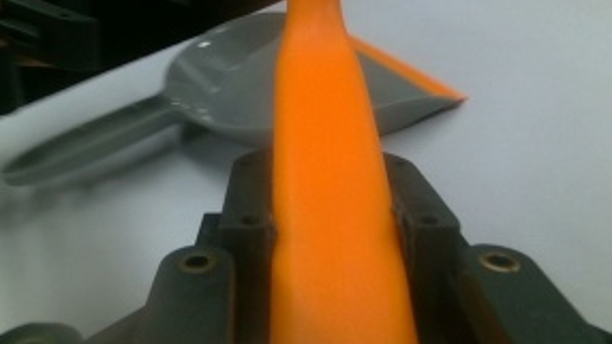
Query: Tell me how long the handle seen at x=103, y=135 is, end to end. In mm, please. Digits only.
Result: 100
